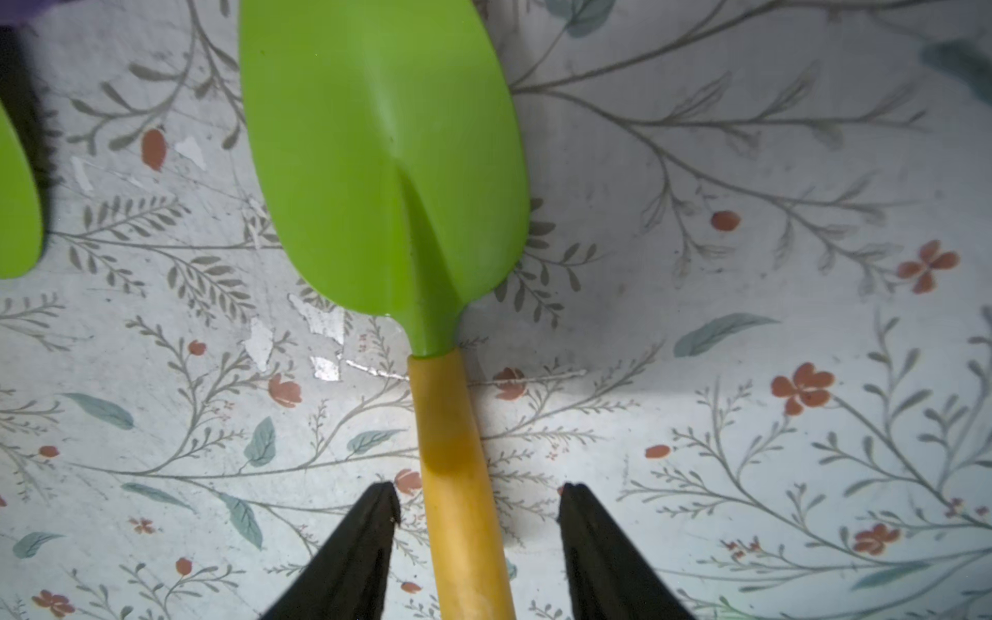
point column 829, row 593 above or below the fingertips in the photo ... below
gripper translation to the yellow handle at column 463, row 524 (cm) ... left 0.6, down 2.1, forward 0.8
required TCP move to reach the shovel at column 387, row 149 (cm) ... left 2.6, up 8.1, forward 3.9
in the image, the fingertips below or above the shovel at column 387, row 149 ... below
